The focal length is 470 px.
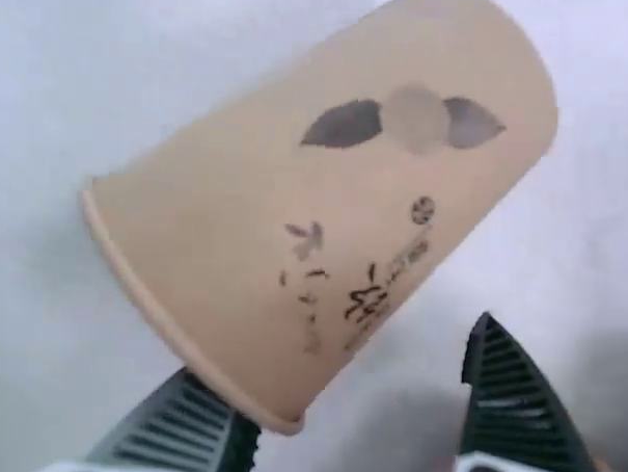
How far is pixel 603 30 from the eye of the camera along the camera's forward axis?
12.7 cm

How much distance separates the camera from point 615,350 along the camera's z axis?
0.451ft

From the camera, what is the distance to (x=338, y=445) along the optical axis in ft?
0.464

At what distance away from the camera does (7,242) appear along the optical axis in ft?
0.436

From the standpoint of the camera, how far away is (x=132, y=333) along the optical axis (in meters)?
0.137

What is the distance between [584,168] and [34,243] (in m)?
0.154

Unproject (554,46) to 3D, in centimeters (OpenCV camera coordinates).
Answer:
(6.4, -5.0, 12.7)

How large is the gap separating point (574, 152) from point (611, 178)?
1.3 centimetres

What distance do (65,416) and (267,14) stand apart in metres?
0.131

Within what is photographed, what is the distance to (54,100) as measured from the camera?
0.423ft

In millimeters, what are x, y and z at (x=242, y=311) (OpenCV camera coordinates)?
(-14, 14, 89)

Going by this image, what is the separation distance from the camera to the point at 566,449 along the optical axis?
8.4cm

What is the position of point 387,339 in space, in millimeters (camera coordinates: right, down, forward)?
(21, 30, 137)

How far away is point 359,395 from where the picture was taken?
13.9 centimetres

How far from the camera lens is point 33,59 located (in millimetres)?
127

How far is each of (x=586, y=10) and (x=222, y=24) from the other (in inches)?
3.81

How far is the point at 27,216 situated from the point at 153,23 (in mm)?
64

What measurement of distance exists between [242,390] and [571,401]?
0.103m
